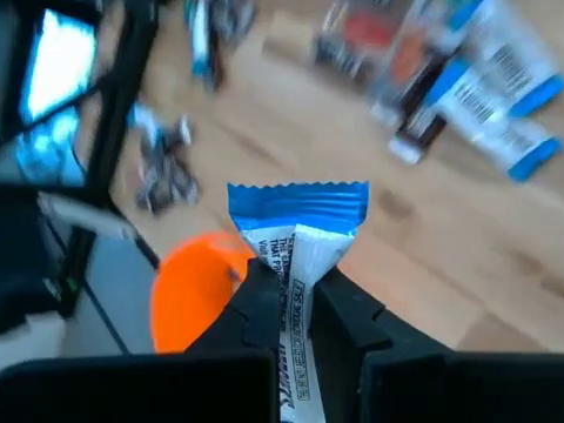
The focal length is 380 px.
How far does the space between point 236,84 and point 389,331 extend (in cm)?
42.6

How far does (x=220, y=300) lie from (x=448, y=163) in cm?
25.1

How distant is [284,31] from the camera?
15.91 inches

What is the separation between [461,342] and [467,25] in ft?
0.773

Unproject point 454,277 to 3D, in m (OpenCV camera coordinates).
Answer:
(0.133, 0.051, 0.300)

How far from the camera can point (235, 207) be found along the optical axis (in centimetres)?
10.0

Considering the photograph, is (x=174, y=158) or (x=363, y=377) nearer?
(x=363, y=377)

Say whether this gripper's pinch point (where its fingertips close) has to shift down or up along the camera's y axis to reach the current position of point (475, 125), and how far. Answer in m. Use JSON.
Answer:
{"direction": "up", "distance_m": 0.080}

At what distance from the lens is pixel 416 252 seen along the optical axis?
318 mm

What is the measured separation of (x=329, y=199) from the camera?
98 millimetres

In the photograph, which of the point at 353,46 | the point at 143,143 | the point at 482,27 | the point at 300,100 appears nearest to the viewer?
the point at 482,27

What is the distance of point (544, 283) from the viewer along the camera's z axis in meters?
0.264

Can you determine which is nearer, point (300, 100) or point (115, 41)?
point (300, 100)

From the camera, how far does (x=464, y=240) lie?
29.6 cm

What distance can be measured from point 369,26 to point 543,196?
0.654 feet

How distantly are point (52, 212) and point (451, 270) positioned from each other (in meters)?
0.567

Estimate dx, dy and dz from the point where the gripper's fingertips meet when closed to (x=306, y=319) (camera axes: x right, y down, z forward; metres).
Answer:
(0.000, 0.007, -0.017)

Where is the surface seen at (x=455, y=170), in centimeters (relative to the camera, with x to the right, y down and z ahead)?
(13.3, -3.1, 30.0)

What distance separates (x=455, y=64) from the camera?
11.31 inches

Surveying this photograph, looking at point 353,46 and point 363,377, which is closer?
point 363,377

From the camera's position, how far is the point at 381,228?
0.337 m

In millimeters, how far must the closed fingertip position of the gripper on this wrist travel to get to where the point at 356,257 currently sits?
252

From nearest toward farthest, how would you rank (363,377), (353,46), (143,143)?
(363,377)
(353,46)
(143,143)

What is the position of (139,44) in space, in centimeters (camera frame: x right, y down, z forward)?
(-21.1, -24.7, 55.2)

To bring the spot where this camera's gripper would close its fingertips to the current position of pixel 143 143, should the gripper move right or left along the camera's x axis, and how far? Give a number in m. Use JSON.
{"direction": "left", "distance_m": 0.210}

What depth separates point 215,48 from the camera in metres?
0.470

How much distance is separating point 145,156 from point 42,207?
0.189 meters
